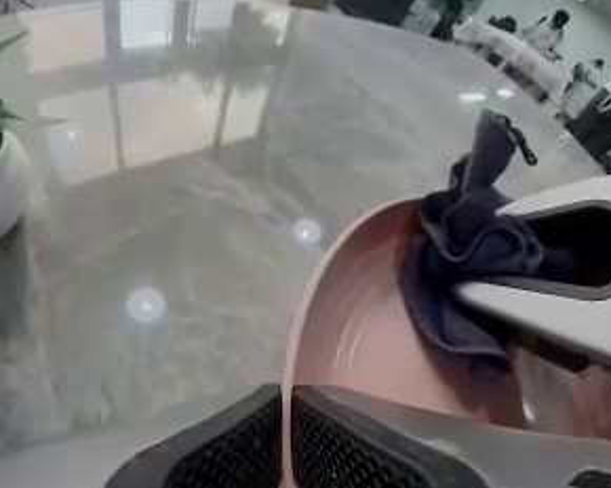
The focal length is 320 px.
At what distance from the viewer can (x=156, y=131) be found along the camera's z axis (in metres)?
0.18

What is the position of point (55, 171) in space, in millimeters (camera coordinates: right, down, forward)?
(-131, -38, 139)

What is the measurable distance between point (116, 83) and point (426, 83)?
377mm

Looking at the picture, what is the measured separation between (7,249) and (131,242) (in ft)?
0.20

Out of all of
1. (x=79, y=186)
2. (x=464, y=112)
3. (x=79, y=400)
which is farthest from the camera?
(x=464, y=112)

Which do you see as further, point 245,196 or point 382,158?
point 382,158

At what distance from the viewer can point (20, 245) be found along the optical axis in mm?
114

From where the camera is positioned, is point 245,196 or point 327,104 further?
point 327,104

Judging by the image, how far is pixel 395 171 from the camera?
0.793ft

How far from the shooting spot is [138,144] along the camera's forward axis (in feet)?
0.56

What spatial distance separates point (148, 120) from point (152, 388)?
160 millimetres

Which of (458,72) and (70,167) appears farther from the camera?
(458,72)

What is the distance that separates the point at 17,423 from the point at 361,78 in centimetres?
38.6

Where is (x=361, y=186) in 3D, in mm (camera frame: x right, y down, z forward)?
(38, -39, 216)

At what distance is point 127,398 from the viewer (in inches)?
4.04

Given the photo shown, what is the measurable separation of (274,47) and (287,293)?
28.3 cm

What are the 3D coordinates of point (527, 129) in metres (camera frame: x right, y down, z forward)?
(0.383, -0.193, 0.475)

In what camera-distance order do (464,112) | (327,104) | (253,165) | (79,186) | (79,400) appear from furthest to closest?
(464,112)
(327,104)
(253,165)
(79,186)
(79,400)

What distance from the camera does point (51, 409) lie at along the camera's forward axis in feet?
0.30

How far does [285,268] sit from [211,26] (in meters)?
0.30

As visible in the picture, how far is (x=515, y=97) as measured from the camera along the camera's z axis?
575mm

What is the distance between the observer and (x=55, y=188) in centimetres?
13.4

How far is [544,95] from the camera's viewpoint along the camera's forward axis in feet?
4.47
